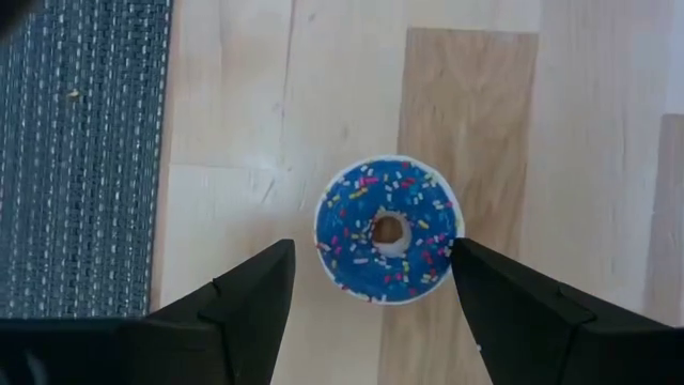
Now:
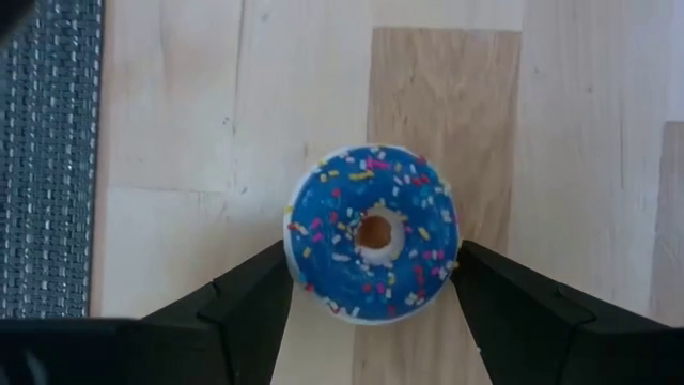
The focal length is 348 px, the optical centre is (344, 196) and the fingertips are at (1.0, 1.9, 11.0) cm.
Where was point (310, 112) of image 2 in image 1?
[350, 102]
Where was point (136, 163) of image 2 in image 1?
[194, 142]
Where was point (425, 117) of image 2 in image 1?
[451, 107]
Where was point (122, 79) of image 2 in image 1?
[185, 70]
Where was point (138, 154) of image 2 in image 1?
[197, 134]
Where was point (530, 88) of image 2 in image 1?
[544, 82]
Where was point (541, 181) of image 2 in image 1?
[552, 166]
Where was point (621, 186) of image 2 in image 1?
[623, 170]
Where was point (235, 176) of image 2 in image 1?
[283, 156]
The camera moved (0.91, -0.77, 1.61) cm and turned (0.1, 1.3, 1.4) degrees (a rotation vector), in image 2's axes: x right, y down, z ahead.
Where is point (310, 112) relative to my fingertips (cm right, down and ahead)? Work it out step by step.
In image 1: (350, 102)
Lens distortion: small
With the camera's turn undone = (350, 102) rotated by (-0.1, -1.3, -1.4) degrees = (340, 103)
Disparity in x = 340 - 310 = 30 px
Pixels from centre = 340 - 344 = -4 px
Depth = (focal length * move right - pixels from centre * move ahead) / disparity = (348 * 0.91 - (-4) * 1.61) / 30 = (316.68 - (-6.44)) / 30 = 323.12 / 30 = 10.8 cm
Right of the camera = (x - centre x) * depth / focal length = (310 - 344) * 10.8 / 348 = -1.1 cm
Down from the camera = (y - centre y) * depth / focal length = (112 - 196) * 10.8 / 348 = -2.6 cm
From the fingertips = (right, down, depth) - fingertips = (-1.1, -2.6, 10.8) - (1.0, 1.9, 11.0) = (-2.1, -4.5, -0.2) cm
If I closed now, would that point be between the fingertips? no
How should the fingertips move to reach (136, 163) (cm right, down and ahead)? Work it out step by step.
In image 1: (194, 142)
Lens distortion: small
With the camera's turn undone = (194, 142) rotated by (-0.1, -1.3, -1.4) degrees = (183, 146)
Disparity in x = 183 - 136 = 47 px
Pixels from centre = 183 - 344 = -161 px
Depth = (focal length * move right - pixels from centre * move ahead) / disparity = (348 * 0.91 - (-161) * 1.61) / 47 = (316.68 - (-259.21)) / 47 = 575.89 / 47 = 12.3 cm
Right of the camera: about -7.5 cm
Down from the camera: about -1.2 cm
From the fingertips = (right, down, depth) - fingertips = (-7.5, -1.2, 12.3) - (1.0, 1.9, 11.0) = (-8.5, -3.1, 1.3) cm
If I closed now, would that point be between the fingertips? no
